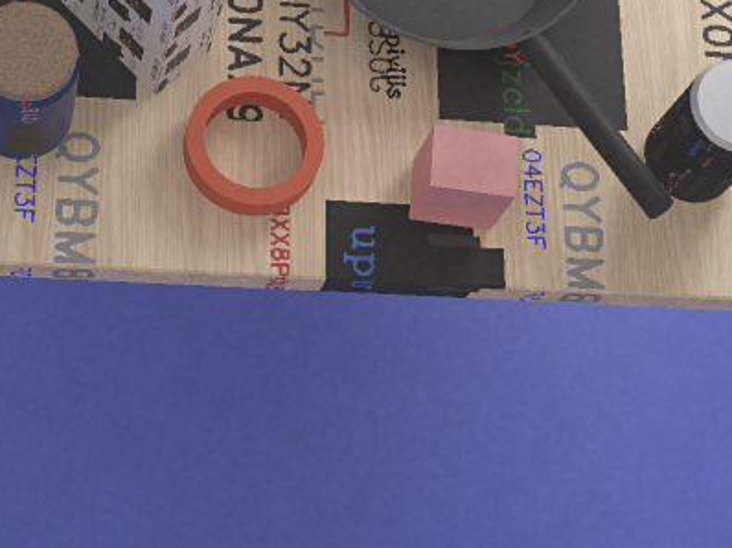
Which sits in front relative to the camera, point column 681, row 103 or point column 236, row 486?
point column 681, row 103
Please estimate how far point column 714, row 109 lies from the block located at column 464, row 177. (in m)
0.19 metres
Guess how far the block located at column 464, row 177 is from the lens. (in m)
1.38 metres
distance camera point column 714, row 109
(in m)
1.39 metres
